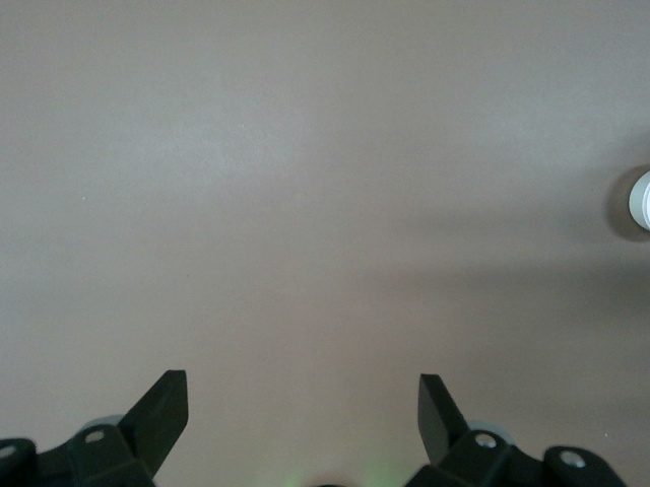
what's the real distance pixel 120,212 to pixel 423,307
Approximately 20.2 in
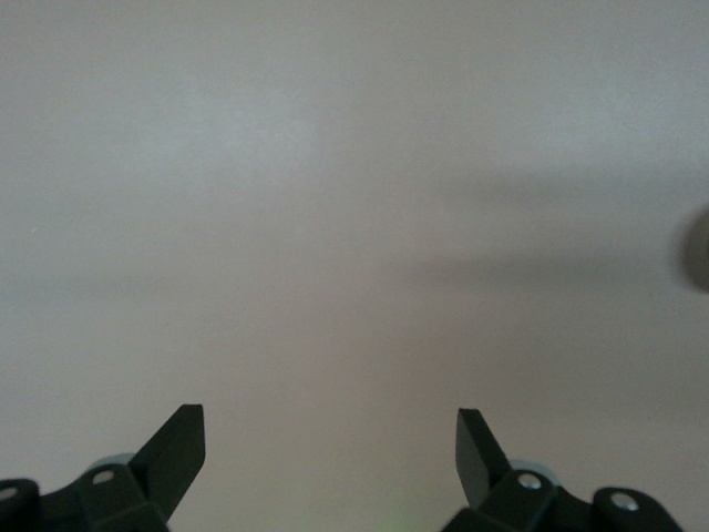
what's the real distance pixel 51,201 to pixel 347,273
Approximately 15.2 in
